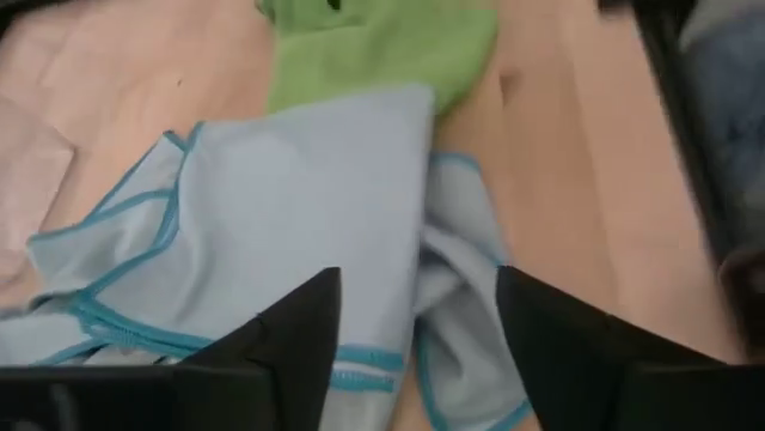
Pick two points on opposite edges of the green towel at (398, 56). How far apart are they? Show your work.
Actual size ≈ 16.9 cm
Edges: (276, 56), (488, 56)
Apparent size = 488 - 276 = 212 px
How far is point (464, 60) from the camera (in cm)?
26.1
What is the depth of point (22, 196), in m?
0.364
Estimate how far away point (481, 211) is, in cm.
21.4
